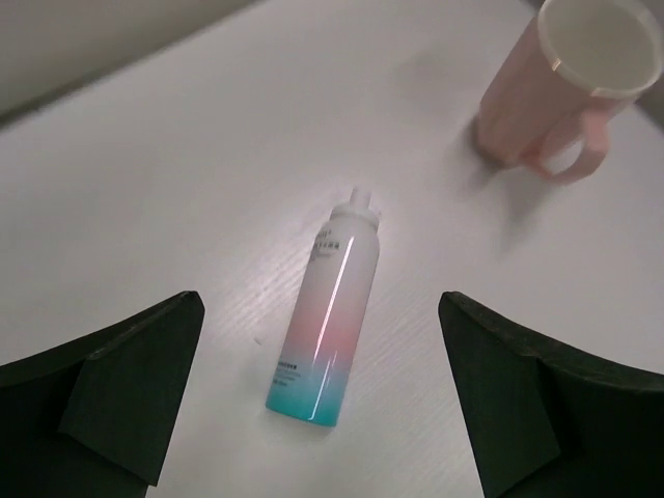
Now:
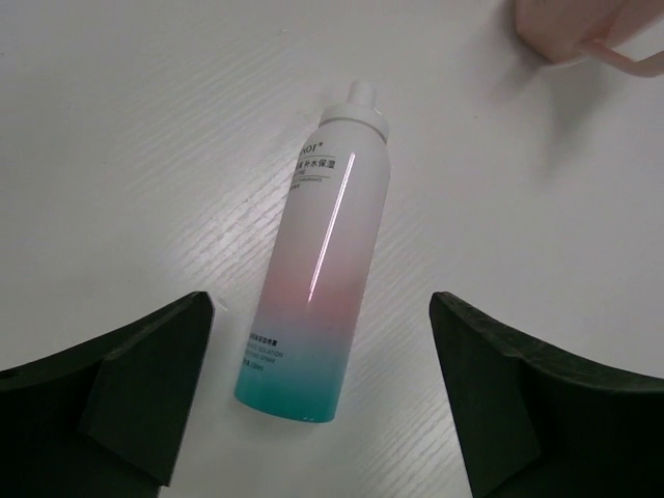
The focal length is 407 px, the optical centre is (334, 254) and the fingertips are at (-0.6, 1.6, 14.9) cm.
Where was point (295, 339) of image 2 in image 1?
[309, 365]
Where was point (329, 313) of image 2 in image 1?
[334, 349]
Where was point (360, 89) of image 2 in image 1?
[359, 194]
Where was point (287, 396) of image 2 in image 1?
[303, 404]
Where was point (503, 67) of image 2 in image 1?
[469, 171]
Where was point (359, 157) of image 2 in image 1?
[356, 241]
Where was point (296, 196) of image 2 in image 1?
[312, 267]
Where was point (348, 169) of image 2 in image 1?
[348, 249]
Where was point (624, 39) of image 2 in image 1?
[549, 157]
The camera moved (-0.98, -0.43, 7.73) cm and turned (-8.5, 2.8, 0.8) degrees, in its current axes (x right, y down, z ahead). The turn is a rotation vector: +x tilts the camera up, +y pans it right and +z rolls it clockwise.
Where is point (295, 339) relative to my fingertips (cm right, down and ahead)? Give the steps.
Match in image 1: (309, 365)
Lens distortion: small
Without the rotation = (309, 365) rotated by (8.5, -2.8, -0.8) degrees = (291, 303)
Parallax in y = 303 - 339 = -36 px
Pixels from centre = 303 - 254 = 49 px
Depth = (focal length · move down - pixels from centre · move ahead) / parallax = (407 · (-0.43) - 49 · 7.73) / (-36) = (-175.01 - 378.77) / (-36) = -553.78 / (-36) = 15.4 cm
Right of the camera = (x - centre x) · depth / focal length = (295 - 334) · 15.4 / 407 = -1.5 cm
Down from the camera = (y - centre y) · depth / focal length = (339 - 254) · 15.4 / 407 = 3.2 cm
Offset = (right, down, depth) - fingertips = (-1.5, 3.2, 15.4) - (-0.6, 1.6, 14.9) = (-0.9, 1.6, 0.5) cm
Between the fingers? maybe
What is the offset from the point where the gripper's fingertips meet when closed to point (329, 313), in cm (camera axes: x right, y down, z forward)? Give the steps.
Match in image 1: (334, 349)
Lens distortion: small
Without the rotation = (334, 349) rotated by (8.5, -2.8, -0.8) degrees = (315, 287)
Parallax in y = 287 - 313 = -26 px
Pixels from centre = 287 - 254 = 33 px
Depth = (focal length · move down - pixels from centre · move ahead) / parallax = (407 · (-0.43) - 33 · 7.73) / (-26) = (-175.01 - 255.09) / (-26) = -430.1 / (-26) = 16.5 cm
Right of the camera = (x - centre x) · depth / focal length = (329 - 334) · 16.5 / 407 = -0.2 cm
Down from the camera = (y - centre y) · depth / focal length = (313 - 254) · 16.5 / 407 = 2.4 cm
Offset = (right, down, depth) - fingertips = (-0.2, 2.4, 16.5) - (-0.6, 1.6, 14.9) = (0.4, 0.8, 1.6) cm
Between the fingers? maybe
